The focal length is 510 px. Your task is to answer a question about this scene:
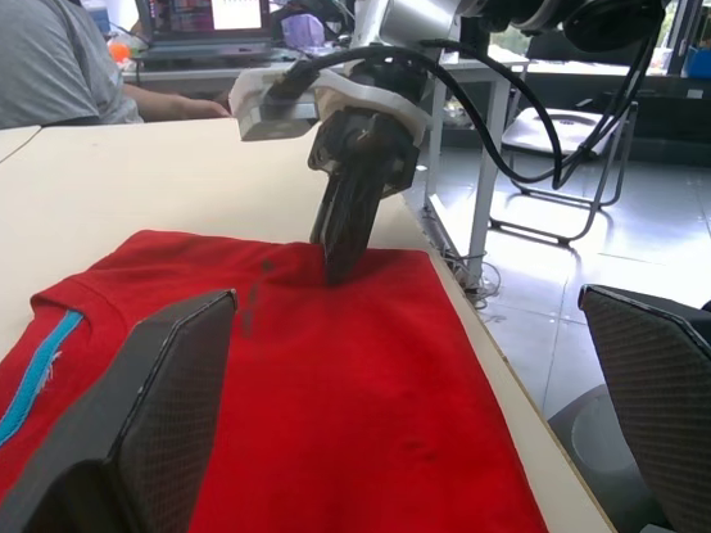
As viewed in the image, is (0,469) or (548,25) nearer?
(0,469)

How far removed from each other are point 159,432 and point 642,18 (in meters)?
0.363

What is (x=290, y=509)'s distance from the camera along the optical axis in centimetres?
17.4

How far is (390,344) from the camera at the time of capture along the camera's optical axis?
253 mm

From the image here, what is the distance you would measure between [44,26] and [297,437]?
937mm

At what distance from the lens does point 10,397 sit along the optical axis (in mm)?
223

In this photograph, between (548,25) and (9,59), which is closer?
(548,25)

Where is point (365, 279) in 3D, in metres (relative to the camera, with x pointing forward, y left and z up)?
(0.312, -0.006, -0.008)

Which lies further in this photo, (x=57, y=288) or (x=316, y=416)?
(x=57, y=288)

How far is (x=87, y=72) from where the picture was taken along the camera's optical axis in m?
0.899

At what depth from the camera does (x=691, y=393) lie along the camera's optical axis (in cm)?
6.9

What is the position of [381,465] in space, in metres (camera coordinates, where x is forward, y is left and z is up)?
(0.190, -0.010, -0.075)

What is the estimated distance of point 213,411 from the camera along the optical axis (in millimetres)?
86

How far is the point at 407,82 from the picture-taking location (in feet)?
0.971

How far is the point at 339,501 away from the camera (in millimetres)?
177

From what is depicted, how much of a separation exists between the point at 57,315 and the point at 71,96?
736 millimetres

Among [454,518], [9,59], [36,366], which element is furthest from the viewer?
[9,59]

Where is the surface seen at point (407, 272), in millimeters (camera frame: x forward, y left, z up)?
(318, -32, -4)

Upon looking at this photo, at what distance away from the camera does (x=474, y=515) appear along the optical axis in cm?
17.3

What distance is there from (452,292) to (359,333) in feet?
0.243

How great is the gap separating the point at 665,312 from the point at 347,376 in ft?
0.555

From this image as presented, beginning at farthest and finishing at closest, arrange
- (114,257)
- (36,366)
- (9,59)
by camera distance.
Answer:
(9,59)
(114,257)
(36,366)

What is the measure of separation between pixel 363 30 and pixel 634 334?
10.86 inches
